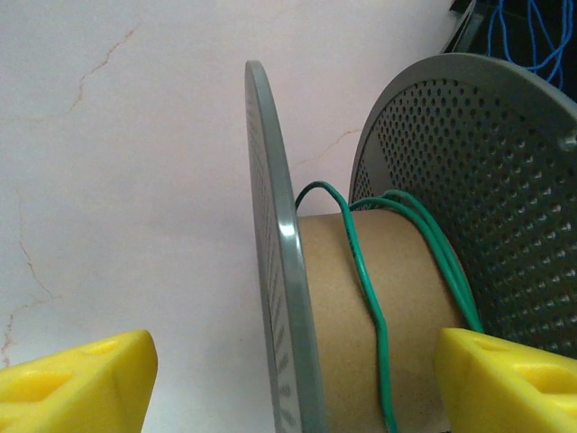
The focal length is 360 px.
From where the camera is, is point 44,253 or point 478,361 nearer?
point 478,361

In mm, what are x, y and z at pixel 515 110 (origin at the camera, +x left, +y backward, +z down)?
(-64, -99, -30)

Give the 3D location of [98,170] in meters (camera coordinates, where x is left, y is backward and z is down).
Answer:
(0.143, -0.265, -0.034)

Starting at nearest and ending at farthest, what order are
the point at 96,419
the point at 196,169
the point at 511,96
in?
the point at 96,419, the point at 511,96, the point at 196,169

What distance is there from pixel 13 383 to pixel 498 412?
0.306ft

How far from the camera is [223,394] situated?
222 millimetres

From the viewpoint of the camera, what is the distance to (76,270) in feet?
0.786

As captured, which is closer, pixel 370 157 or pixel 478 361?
pixel 478 361

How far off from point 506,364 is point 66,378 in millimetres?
89

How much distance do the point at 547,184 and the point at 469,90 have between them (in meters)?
0.039

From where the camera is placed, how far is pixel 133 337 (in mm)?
86

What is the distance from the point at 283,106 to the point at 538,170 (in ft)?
0.749

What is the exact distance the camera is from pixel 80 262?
24.1cm

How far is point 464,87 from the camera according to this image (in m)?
0.115

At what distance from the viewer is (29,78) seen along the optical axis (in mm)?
286

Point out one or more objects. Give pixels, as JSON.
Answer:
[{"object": "grey spool", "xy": [406, 298]}]

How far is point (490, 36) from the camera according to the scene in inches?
11.37

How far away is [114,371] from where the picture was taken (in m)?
0.075
